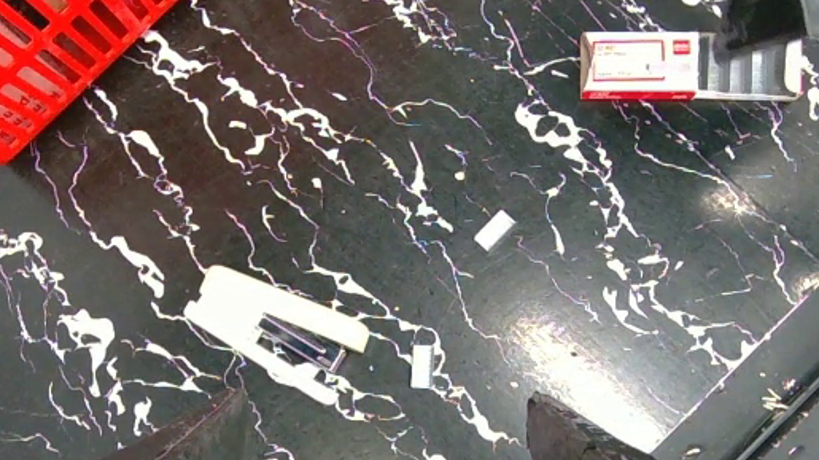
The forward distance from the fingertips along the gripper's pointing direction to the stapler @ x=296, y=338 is 14.7 cm.
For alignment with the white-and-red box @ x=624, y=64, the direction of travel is right.
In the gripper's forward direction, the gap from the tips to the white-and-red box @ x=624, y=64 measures 28.3 cm.
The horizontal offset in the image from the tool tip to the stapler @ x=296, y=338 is 5.5 cm left.
